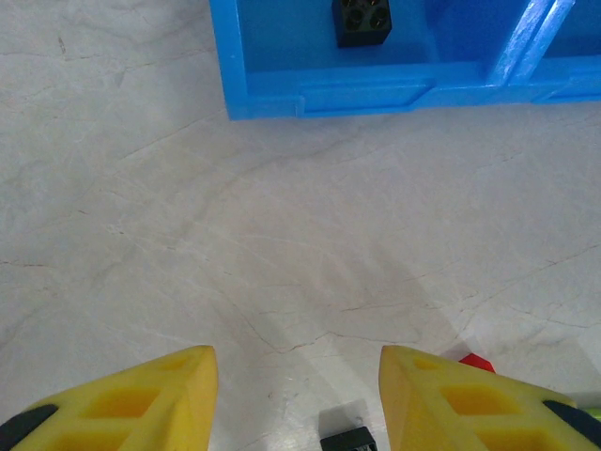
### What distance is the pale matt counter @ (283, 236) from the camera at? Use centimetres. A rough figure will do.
about 24 centimetres

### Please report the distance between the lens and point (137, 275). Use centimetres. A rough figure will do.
about 23 centimetres

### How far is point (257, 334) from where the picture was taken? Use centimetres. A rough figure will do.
about 24 centimetres

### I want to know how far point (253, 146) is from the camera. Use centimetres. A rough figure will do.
about 24 centimetres

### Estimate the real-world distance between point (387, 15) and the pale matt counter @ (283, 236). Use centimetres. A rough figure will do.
about 15 centimetres

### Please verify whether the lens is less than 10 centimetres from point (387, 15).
no

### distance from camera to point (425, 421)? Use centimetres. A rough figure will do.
about 6 centimetres

